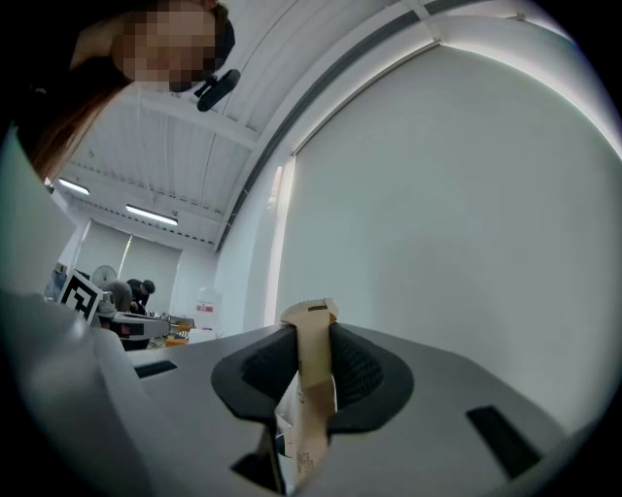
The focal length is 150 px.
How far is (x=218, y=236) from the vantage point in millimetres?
3472

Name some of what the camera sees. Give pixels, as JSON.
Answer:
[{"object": "toothbrush", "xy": [310, 379]}]

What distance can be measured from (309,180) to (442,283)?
35.97 inches

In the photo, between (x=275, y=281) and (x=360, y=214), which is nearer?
(x=360, y=214)

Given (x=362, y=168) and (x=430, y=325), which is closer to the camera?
(x=430, y=325)

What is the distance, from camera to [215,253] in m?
4.472

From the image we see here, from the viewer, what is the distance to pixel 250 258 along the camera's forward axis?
830 millimetres

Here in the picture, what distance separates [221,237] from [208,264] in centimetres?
155.2

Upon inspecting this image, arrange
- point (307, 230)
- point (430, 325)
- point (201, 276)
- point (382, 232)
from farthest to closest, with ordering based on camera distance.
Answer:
1. point (201, 276)
2. point (307, 230)
3. point (382, 232)
4. point (430, 325)

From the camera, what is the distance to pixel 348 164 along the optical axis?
65.6 cm

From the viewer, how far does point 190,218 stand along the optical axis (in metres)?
3.065

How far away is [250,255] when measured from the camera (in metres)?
0.848

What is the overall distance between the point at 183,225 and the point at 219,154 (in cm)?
295.6

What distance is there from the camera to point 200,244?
13.895ft

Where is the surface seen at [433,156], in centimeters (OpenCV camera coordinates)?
(38.8, -29.8, 33.8)

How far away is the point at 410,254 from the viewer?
1.136ft

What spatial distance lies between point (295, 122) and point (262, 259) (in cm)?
128.5

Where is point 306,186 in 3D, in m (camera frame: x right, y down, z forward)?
(-0.033, -0.424, 0.930)
